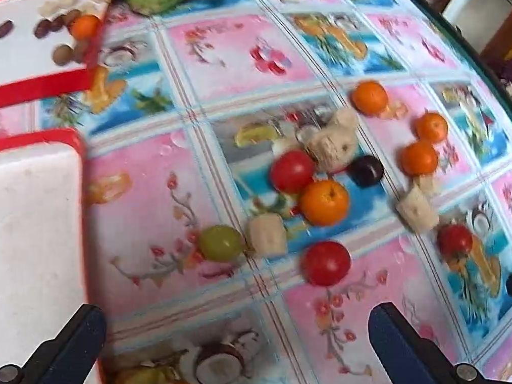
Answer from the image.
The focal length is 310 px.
in this photo, which way does the red tomato located at <326, 261> have to slide to end up at the green fruit located at <220, 242>: right or left?
=> left
Is the gripper opening of 1.3 cm too narrow to fit around the green fruit located at <220, 242>? (Y/N)
=> Y
